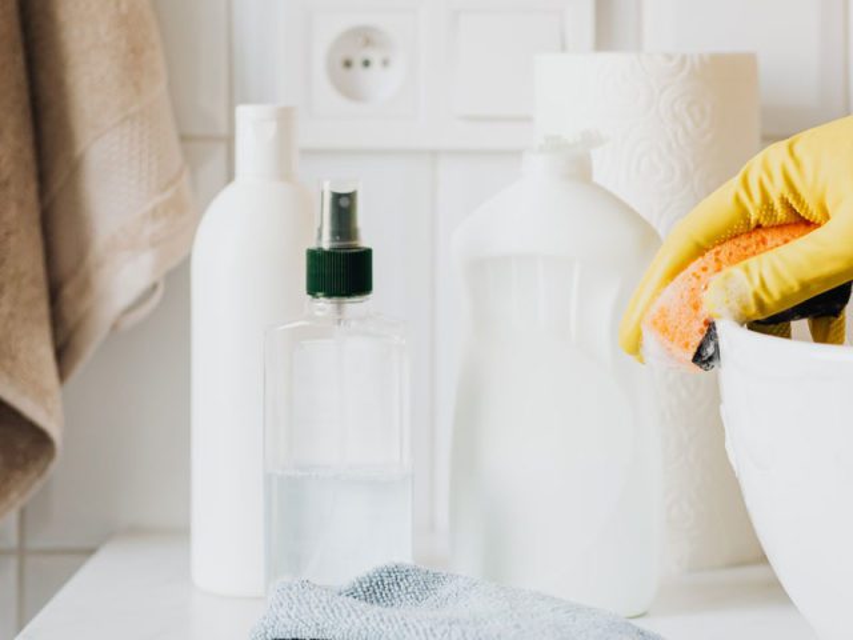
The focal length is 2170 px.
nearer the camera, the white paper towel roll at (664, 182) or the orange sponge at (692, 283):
the orange sponge
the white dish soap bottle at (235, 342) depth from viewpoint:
93.1 cm
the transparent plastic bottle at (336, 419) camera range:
91.7 cm
